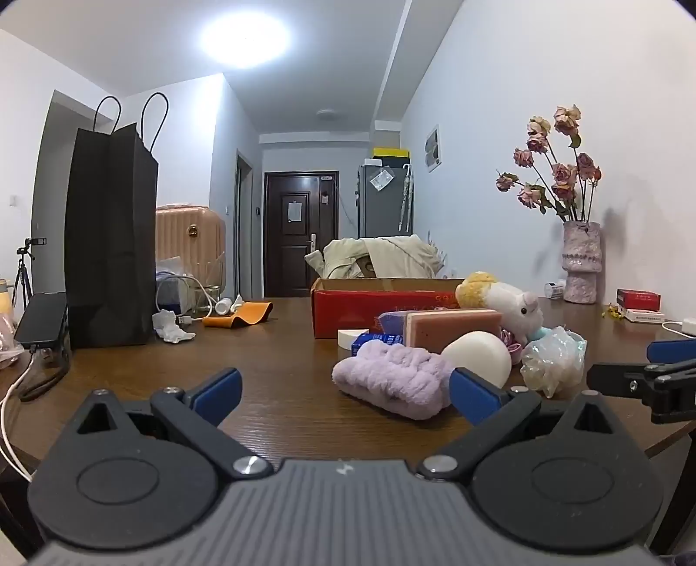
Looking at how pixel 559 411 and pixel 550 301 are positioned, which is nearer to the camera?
pixel 559 411

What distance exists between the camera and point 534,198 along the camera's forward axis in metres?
0.820

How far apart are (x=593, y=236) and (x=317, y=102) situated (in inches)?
147.04

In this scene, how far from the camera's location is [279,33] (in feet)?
6.810

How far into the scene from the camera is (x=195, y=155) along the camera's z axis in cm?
270.6

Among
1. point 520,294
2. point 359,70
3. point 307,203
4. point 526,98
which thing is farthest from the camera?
point 307,203

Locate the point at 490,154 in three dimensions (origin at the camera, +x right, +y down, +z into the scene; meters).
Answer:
(0.768, -0.727, 1.508)

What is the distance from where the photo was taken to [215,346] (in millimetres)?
420

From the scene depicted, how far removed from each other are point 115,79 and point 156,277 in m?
3.314

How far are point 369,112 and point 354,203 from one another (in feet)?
5.033

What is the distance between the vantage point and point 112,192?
365 millimetres

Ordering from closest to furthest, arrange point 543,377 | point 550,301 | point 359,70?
point 543,377 → point 550,301 → point 359,70

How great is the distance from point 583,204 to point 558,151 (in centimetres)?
35.8

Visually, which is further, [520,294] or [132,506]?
[520,294]

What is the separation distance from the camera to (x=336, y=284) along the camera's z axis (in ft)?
2.282

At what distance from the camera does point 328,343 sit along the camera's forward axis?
1.490 feet

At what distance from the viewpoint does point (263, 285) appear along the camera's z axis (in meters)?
5.112

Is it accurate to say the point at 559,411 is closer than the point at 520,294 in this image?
Yes

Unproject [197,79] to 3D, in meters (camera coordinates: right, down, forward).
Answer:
(-1.560, -2.213, 2.609)

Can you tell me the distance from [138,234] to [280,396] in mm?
348

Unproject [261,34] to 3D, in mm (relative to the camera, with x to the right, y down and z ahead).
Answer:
(-723, -2178, 2055)

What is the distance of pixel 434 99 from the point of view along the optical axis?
7.622ft

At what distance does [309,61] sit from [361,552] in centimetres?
343.0
